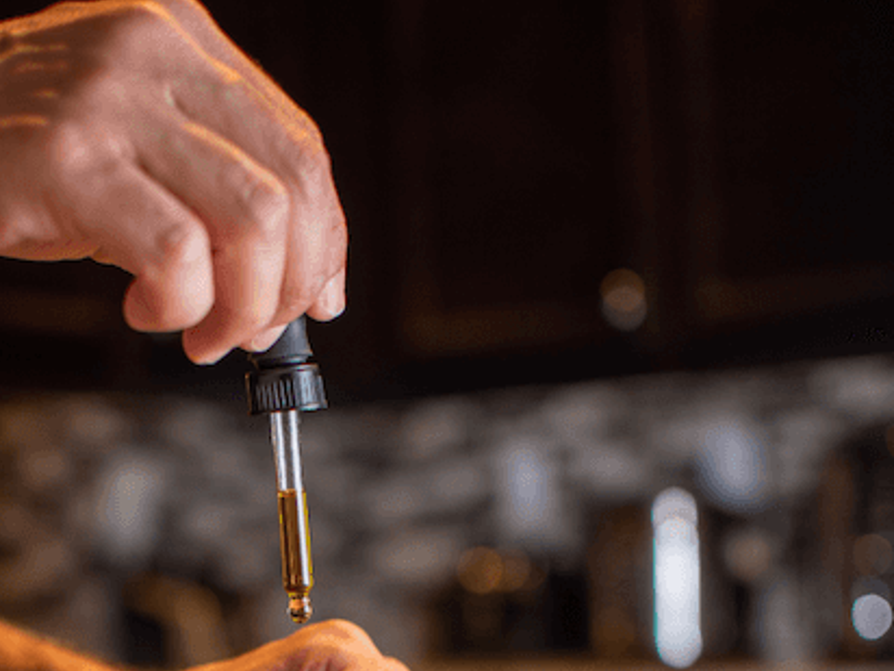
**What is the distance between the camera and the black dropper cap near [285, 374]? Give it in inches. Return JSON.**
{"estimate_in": 22.5}

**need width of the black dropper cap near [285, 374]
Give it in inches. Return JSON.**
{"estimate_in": 0.9}

